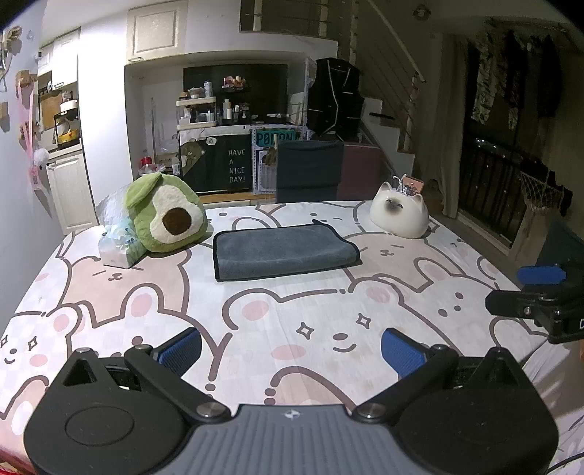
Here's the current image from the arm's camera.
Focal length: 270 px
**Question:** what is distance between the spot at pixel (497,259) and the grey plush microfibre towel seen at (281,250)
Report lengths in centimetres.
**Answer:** 248.0cm.

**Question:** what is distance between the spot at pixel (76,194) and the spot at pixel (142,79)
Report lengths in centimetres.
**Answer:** 118.7cm.

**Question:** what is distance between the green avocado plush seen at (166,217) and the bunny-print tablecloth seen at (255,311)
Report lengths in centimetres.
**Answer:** 29.8cm.

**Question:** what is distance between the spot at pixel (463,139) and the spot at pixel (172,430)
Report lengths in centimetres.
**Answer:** 346.9cm.

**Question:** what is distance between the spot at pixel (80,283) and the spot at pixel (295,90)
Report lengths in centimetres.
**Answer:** 229.8cm.

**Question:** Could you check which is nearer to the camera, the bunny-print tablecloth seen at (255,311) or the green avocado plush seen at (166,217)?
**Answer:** The bunny-print tablecloth.

